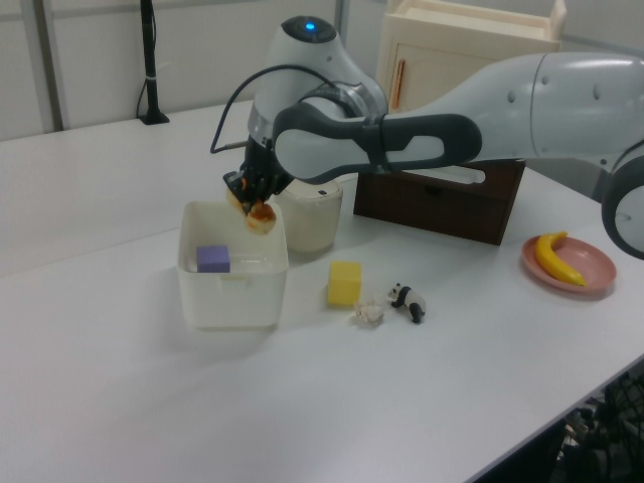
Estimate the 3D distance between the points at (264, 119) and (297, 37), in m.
0.128
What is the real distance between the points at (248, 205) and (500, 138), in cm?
48.4
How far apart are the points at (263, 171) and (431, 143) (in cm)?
33.1
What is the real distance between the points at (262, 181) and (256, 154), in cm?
6.5
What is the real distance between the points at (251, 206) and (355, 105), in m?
0.321
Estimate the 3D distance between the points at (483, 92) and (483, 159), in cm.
7.4
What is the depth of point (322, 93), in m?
0.759
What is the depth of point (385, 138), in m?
0.676
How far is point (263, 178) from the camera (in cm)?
95.0
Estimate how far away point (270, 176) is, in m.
0.971
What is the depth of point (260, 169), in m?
0.917
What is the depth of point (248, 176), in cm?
94.1
